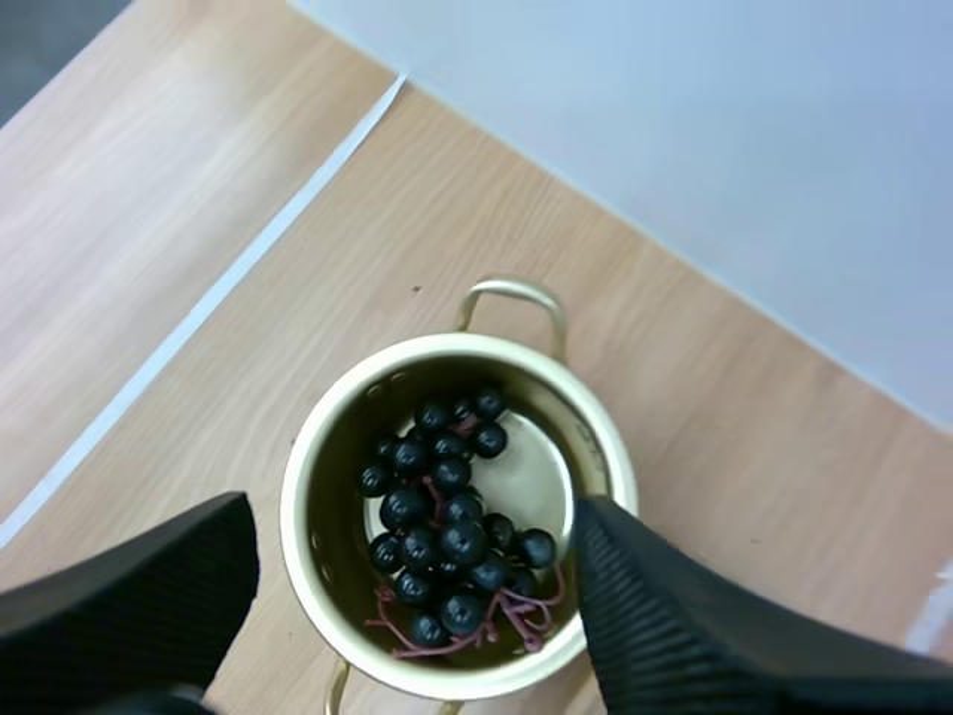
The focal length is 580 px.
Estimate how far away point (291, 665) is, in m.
0.32
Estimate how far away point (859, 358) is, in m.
0.33
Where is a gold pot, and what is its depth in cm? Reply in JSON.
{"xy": [563, 453], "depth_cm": 32.9}
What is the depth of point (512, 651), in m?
0.26
